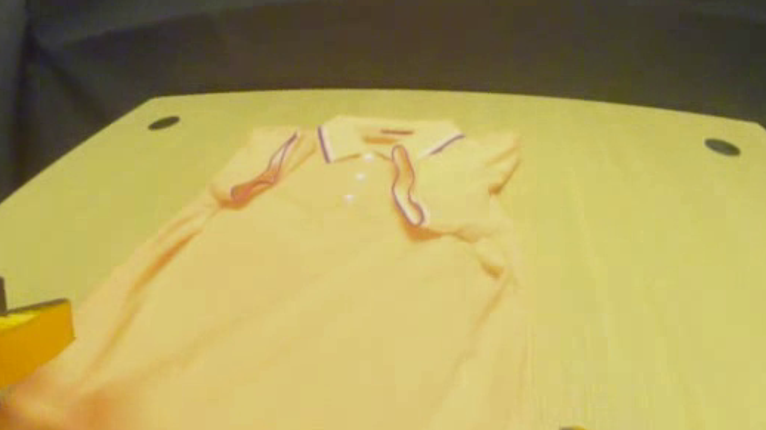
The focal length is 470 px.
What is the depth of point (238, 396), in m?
0.263
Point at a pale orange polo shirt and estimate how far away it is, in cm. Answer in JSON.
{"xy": [314, 306], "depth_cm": 33.2}
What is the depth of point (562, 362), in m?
0.294
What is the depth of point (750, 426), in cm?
23.8
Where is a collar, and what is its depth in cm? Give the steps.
Pixel: (354, 136)
Endpoints: (318, 139), (462, 134)
Span in the image = sqrt((462 - 318)**2 + (139 - 134)**2) = 144 px
Real span ~ 17.5 cm
Depth = focal length * real span / span in the image = 470 * 17.5 / 144 = 57.1 cm
